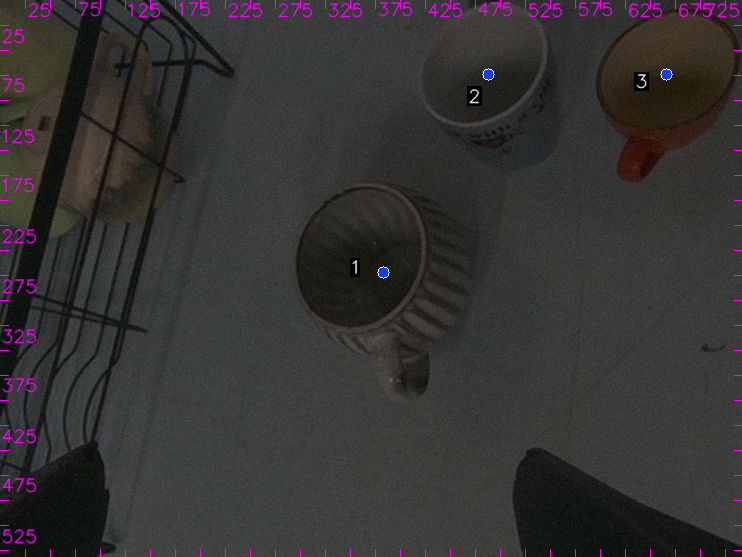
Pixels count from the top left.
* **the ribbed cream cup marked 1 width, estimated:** 10.6 cm.
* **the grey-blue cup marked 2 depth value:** 39.5 cm.
